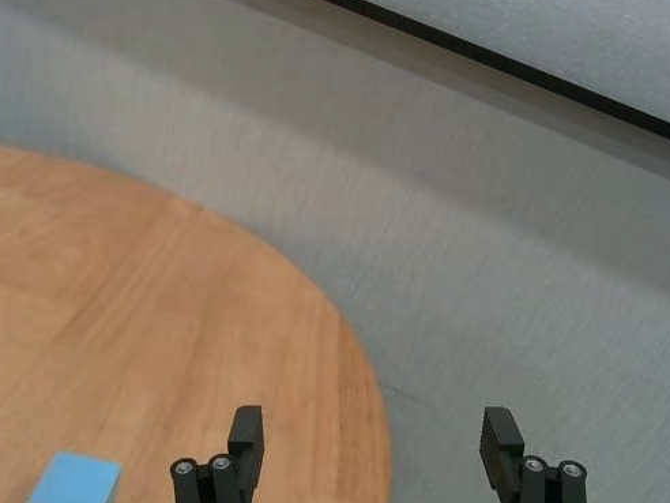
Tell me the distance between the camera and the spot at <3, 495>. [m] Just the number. 0.248
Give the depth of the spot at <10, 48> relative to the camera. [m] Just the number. 0.591
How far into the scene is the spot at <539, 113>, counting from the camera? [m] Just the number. 0.475
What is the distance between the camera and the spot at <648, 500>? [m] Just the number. 0.578
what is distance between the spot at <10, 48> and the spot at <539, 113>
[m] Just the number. 0.554
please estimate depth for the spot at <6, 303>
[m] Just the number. 0.361
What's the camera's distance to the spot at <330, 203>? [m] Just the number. 0.556
